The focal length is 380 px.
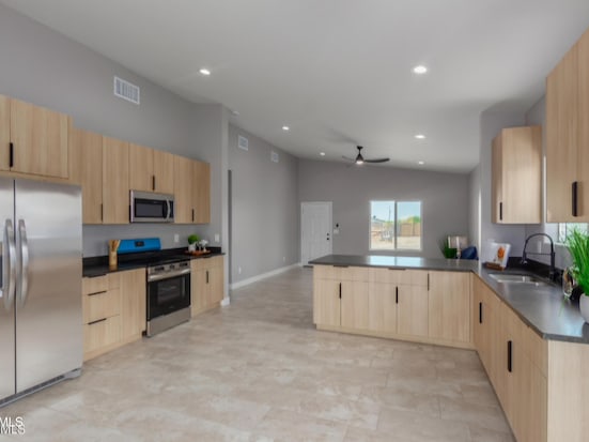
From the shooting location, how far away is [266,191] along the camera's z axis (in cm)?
921

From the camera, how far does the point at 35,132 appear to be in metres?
3.31

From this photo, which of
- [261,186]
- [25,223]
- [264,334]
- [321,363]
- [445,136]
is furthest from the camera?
[261,186]

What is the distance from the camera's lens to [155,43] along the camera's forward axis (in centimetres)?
415

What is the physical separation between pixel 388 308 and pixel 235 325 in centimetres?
199

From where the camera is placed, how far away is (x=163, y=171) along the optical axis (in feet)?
17.1

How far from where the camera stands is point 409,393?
10.5 ft

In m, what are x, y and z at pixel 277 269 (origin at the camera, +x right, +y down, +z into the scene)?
(-0.44, 1.23, 9.82)

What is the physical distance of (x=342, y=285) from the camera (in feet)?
15.5

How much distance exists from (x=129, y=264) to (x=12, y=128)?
191 cm

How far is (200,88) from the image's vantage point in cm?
547

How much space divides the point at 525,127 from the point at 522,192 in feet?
2.17

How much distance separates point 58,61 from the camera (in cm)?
414

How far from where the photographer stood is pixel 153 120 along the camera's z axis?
5.52 m

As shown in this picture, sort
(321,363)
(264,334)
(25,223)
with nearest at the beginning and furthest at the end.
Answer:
(25,223) < (321,363) < (264,334)

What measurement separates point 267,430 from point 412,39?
327cm

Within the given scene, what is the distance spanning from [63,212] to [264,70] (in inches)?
103

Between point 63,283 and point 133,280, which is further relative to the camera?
point 133,280

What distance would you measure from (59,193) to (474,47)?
3.72 meters

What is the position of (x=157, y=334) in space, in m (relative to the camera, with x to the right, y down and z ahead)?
(-1.67, 1.39, 4.69)

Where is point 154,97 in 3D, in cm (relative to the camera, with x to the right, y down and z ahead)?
(-202, -177, 553)

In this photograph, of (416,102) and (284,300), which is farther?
(284,300)

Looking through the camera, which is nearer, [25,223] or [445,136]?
[25,223]
